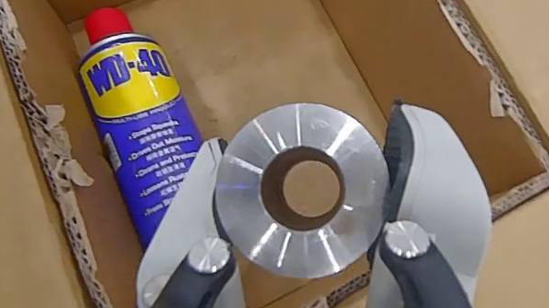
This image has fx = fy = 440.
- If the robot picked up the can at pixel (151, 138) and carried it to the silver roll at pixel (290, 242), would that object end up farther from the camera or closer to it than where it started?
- Closer
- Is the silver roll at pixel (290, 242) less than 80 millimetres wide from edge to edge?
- Yes
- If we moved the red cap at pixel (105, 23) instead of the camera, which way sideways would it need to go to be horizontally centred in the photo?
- Right
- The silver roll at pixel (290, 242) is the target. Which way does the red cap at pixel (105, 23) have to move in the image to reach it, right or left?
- Right
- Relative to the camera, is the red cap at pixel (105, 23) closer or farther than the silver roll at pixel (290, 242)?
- Farther
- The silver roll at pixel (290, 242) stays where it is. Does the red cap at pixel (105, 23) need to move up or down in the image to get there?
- Down
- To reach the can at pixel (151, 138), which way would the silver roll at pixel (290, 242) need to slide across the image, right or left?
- Left
